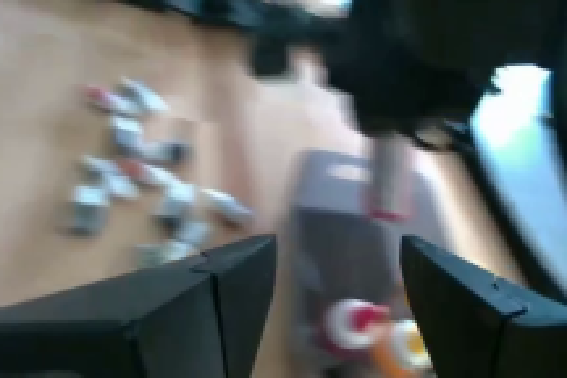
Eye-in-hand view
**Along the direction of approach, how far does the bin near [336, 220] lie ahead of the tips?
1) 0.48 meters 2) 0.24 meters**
2)

